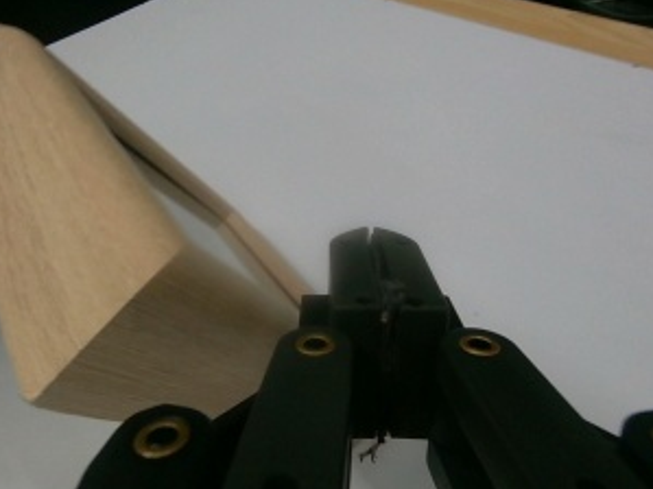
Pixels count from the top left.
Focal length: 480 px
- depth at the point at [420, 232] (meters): 0.226
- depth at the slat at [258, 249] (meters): 0.223
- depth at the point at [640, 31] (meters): 0.362
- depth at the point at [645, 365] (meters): 0.172
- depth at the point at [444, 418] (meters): 0.077
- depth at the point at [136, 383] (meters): 0.076
